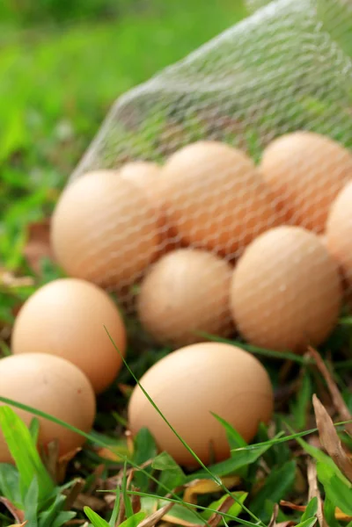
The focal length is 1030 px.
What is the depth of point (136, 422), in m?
0.406
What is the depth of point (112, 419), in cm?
44.7
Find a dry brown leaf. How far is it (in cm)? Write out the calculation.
Location: (206, 487)
Edges: (183, 494), (239, 478)
Size in pixels = √((239 − 183)² + (494 − 478)²) = 58 px
Real size ≈ 2.2 cm
Depth = focal length × real size ÷ size in pixels = 1030 × 2.2 ÷ 58 = 39.1 cm
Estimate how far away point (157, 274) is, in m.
0.484
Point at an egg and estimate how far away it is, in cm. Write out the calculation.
Location: (200, 399)
Edges: (129, 423), (268, 379)
Size in pixels = √((268 − 129)² + (423 − 379)²) = 146 px
Real size ≈ 5.6 cm
Depth = focal length × real size ÷ size in pixels = 1030 × 5.6 ÷ 146 = 39.5 cm
